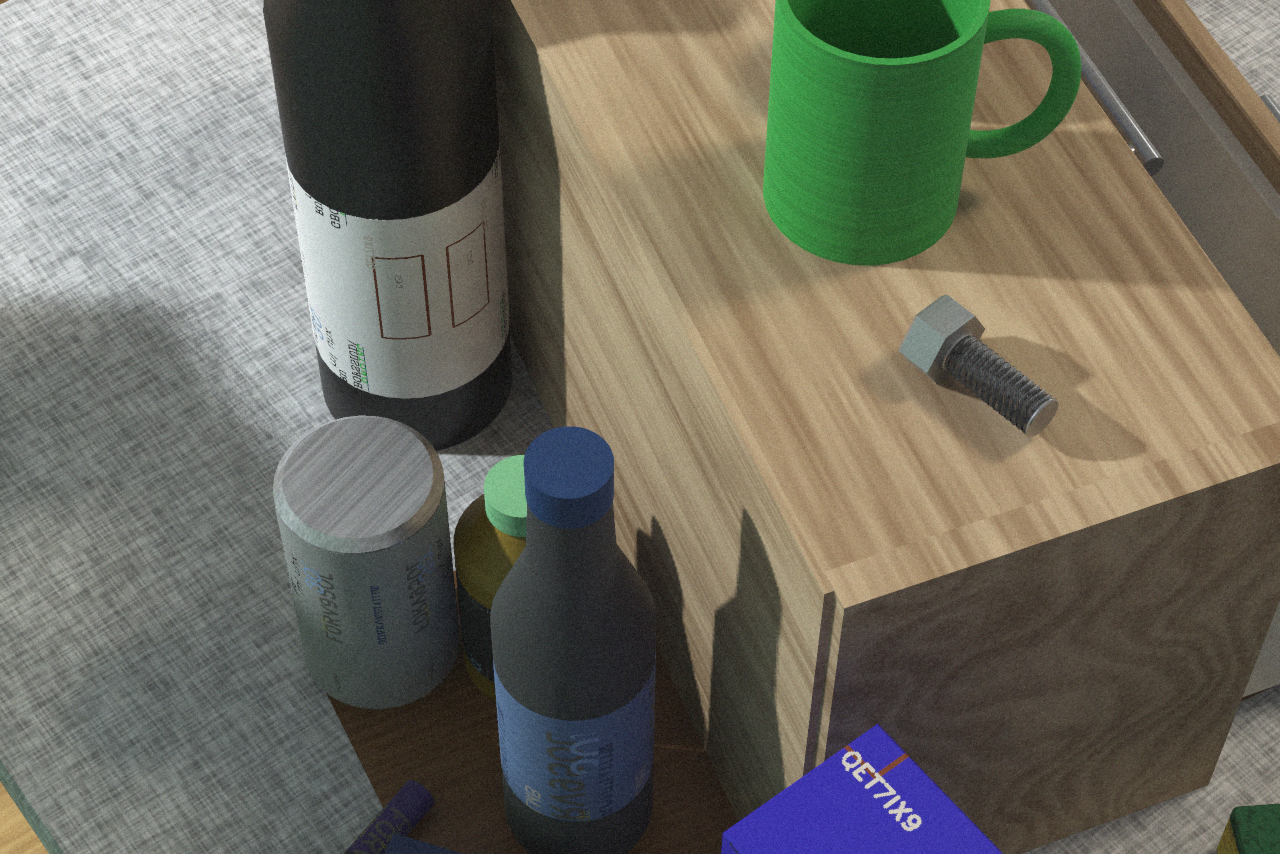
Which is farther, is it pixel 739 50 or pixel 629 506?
pixel 629 506

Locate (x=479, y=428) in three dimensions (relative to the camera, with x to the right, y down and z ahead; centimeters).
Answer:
(-7.3, 0.1, 109.9)

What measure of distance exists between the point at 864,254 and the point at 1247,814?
0.922ft

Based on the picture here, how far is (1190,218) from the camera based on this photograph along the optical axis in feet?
3.742

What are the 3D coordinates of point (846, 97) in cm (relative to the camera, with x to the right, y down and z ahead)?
(6.8, -10.8, 79.5)

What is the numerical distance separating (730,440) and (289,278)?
39.5 cm

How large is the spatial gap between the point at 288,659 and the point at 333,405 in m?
0.129

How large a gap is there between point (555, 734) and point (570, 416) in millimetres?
211

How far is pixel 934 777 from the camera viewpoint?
0.888m

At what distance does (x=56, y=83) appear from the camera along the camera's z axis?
48.71 inches

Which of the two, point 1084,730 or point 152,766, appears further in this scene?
point 152,766

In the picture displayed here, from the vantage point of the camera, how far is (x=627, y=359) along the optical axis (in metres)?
0.931

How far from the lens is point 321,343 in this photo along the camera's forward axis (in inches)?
41.94

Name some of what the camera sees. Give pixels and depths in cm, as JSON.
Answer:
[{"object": "bolt", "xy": [974, 365], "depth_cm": 80.6}, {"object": "can", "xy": [369, 560], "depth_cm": 92.2}]

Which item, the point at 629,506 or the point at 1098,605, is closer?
the point at 1098,605

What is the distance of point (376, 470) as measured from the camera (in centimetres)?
93.6

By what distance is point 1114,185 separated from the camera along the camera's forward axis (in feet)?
2.892

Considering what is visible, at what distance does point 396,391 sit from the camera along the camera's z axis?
1.059m
